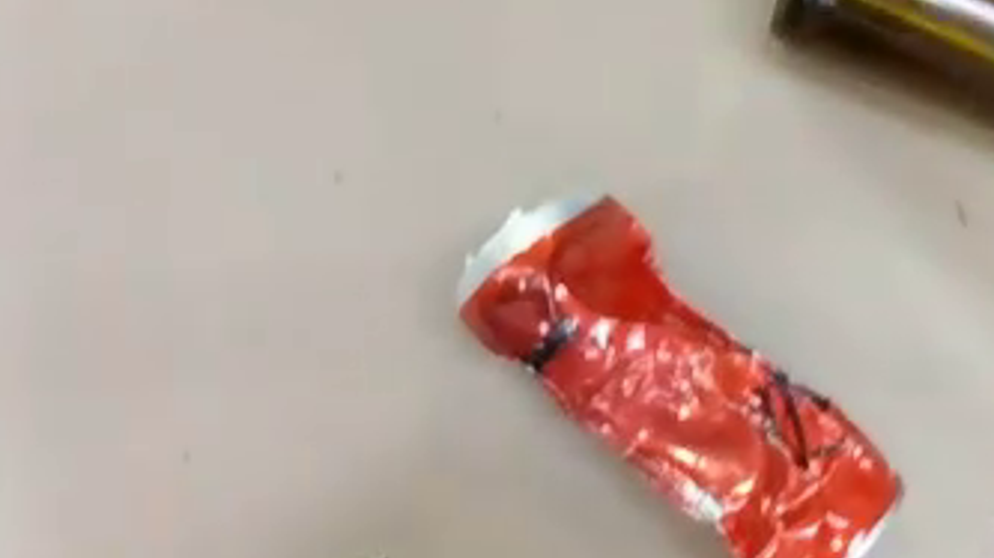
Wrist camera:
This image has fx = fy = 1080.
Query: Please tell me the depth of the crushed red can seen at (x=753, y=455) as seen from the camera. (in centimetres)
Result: It's about 27.4 cm away.
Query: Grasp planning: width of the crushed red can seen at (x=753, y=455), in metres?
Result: I'd say 0.041 m.
